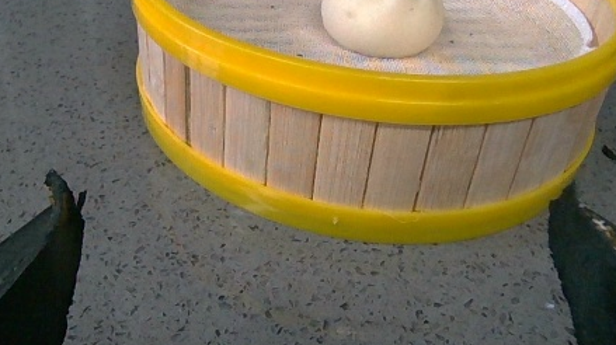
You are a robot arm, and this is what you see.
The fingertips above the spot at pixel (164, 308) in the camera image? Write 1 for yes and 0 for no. 1.
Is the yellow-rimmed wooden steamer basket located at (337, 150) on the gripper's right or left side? Right.
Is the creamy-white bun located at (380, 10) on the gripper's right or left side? Right.
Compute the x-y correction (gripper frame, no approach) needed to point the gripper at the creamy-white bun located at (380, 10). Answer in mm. 45mm right, 21mm down.
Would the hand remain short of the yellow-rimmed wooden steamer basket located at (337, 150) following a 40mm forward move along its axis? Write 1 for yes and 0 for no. 1
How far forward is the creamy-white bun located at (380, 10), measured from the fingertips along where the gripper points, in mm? Around 160mm.
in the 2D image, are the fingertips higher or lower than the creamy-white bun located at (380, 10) Lower.
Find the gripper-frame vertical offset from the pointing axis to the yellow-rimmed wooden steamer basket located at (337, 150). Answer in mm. 36mm down.
